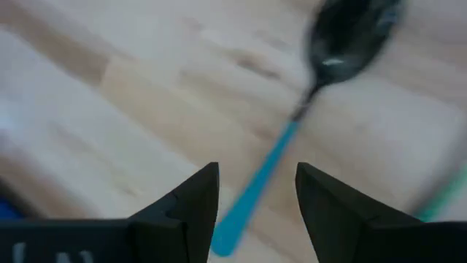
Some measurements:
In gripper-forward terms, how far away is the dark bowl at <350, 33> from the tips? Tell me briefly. 1.9 in or so.
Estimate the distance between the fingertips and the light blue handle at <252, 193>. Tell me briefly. About 2.5 in straight-line.
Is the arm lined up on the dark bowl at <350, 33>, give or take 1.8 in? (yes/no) no
